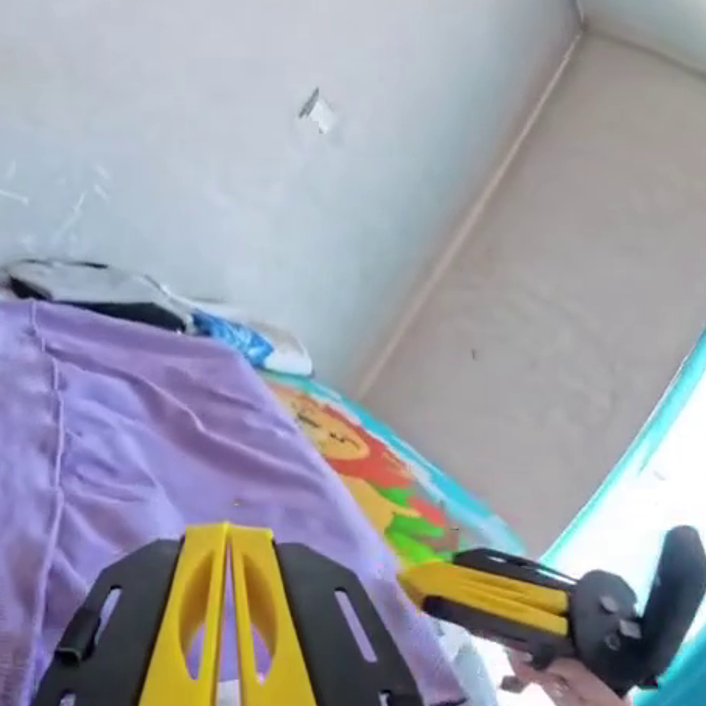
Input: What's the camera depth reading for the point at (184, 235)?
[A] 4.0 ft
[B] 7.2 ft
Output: A
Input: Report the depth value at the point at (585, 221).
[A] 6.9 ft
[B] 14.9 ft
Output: A
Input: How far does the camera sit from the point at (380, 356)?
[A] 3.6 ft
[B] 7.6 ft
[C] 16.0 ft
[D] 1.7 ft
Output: B
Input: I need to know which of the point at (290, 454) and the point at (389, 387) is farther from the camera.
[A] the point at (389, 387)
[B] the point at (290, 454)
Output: A
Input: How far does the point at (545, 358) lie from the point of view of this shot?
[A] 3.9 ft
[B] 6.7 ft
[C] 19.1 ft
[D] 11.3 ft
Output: B
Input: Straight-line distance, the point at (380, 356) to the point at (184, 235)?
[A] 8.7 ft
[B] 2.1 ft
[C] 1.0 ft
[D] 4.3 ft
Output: D
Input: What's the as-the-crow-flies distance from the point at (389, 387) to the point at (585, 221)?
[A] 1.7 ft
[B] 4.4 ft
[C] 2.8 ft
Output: B
